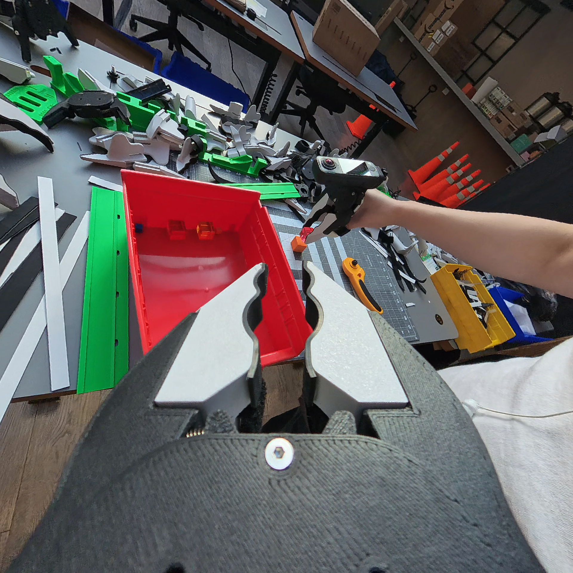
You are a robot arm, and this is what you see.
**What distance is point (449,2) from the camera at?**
roughly 146.1 in

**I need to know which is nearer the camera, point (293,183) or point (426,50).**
point (293,183)

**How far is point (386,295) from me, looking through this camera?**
roughly 26.2 in

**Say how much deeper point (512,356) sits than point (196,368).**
roughly 44.4 in

